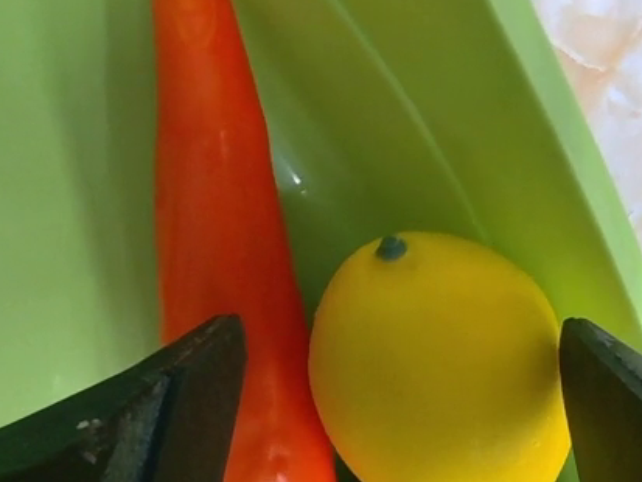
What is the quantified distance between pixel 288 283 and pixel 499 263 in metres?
0.050

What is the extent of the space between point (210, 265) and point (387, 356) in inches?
1.74

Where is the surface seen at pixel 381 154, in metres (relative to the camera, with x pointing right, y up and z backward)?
(0.016, 0.022, -0.173)

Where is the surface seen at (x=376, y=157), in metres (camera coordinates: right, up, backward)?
(0.015, 0.022, -0.175)

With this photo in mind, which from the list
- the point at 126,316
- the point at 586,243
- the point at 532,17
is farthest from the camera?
the point at 126,316

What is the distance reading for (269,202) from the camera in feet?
0.524

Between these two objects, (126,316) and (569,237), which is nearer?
(569,237)

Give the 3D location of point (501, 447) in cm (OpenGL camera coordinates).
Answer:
(3.8, -4.4, -13.8)

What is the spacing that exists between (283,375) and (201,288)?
0.028m

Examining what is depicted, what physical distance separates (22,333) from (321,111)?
0.298 ft

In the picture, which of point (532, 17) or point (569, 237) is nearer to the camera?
point (532, 17)

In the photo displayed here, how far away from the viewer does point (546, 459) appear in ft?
0.469

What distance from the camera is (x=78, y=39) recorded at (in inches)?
6.28

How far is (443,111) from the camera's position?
145 millimetres

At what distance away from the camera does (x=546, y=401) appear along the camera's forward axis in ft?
0.466

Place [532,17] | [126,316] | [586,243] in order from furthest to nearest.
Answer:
[126,316] > [586,243] > [532,17]

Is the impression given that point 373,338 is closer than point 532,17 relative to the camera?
No

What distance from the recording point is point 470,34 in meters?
0.124

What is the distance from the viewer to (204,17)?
0.502 ft

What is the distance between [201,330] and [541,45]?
3.34 inches

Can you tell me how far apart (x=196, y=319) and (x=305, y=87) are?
6.4 centimetres

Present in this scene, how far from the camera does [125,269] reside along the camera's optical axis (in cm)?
17.5

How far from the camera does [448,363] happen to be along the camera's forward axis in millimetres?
140
